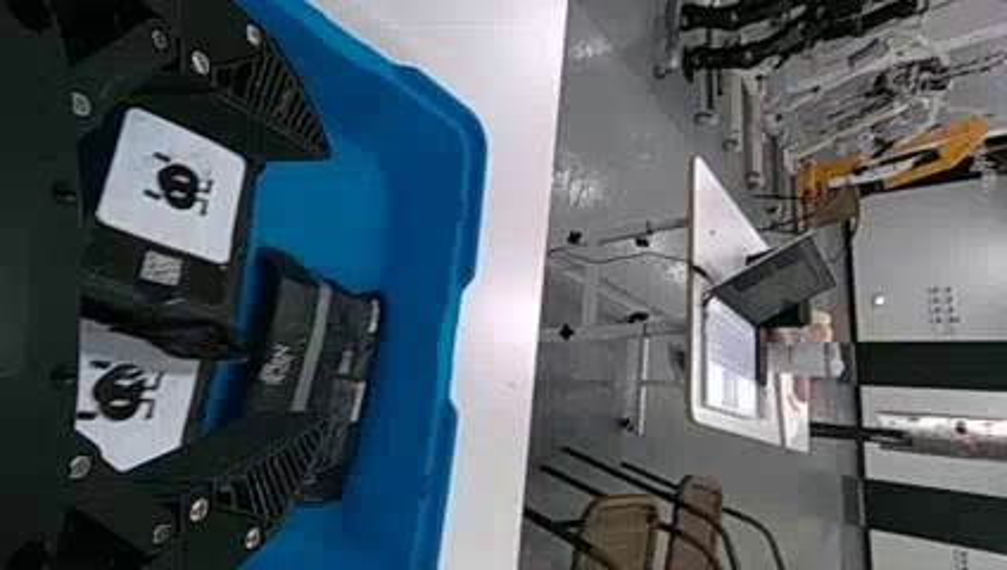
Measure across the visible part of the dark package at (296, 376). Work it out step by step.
Actual span ~ 7.1 cm
Edges: (250, 372), (366, 382)
Apparent span = sqrt((366 - 250)**2 + (382 - 372)**2) = 116 px
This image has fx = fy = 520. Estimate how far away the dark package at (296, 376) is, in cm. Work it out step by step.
Depth = focal length * actual span / apparent span = 520 * 7.1 / 116 = 31.8 cm
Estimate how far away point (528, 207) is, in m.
0.537
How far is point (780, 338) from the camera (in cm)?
140.0
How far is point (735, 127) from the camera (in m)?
3.792
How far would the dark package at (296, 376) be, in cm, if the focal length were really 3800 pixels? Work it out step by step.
Depth = focal length * actual span / apparent span = 3800 * 7.1 / 116 = 232.6 cm
